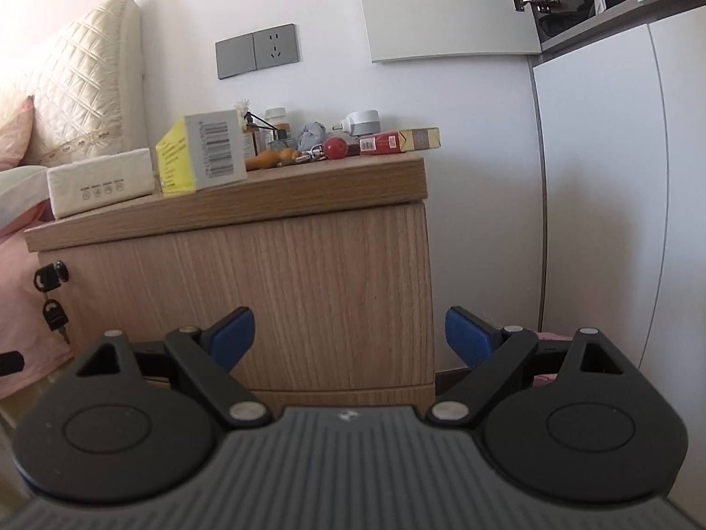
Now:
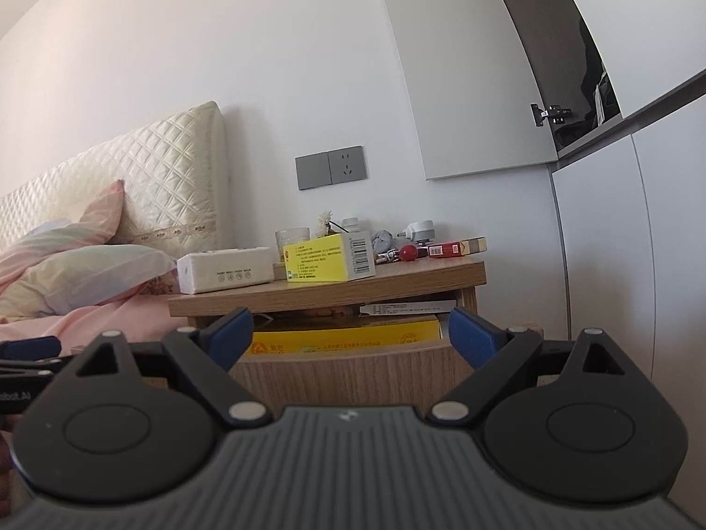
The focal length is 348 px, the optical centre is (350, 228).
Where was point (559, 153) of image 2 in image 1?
[543, 45]
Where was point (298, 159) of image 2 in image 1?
[218, 44]
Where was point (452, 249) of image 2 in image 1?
[389, 142]
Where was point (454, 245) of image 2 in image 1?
[391, 137]
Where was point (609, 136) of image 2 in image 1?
[613, 27]
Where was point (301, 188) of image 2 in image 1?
[221, 77]
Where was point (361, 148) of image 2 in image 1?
[293, 27]
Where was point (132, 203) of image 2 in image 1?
[40, 119]
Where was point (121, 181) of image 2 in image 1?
[31, 97]
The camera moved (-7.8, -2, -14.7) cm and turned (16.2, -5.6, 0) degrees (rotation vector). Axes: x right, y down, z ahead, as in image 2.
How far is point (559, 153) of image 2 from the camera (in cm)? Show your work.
Same point in image 1: (543, 45)
Lens distortion: too large to triangulate
Depth by eye: about 72.8 cm
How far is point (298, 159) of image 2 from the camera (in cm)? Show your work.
Same point in image 1: (218, 44)
Lens distortion: too large to triangulate
Depth by eye: about 87.0 cm
